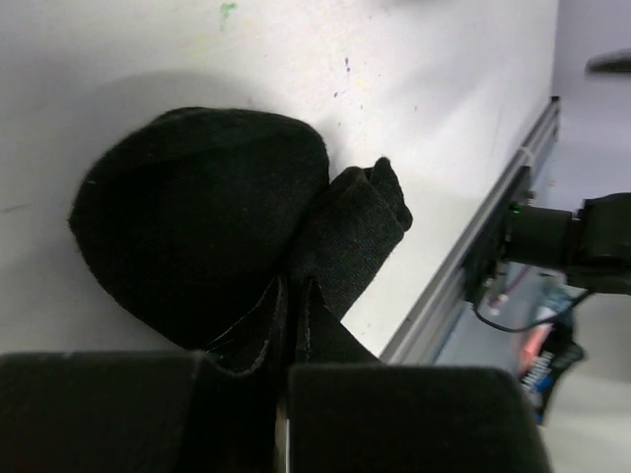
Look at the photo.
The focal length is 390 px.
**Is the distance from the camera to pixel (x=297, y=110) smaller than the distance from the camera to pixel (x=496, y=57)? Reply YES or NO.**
YES.

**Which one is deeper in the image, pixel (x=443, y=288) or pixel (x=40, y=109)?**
Pixel (x=443, y=288).

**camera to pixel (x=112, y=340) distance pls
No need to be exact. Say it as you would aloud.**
Five inches.

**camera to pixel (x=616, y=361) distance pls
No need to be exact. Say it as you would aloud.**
Thirty-one inches.

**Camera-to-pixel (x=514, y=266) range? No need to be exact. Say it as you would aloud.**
Twenty inches.

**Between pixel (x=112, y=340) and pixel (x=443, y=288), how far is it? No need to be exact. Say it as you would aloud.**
Eleven inches.

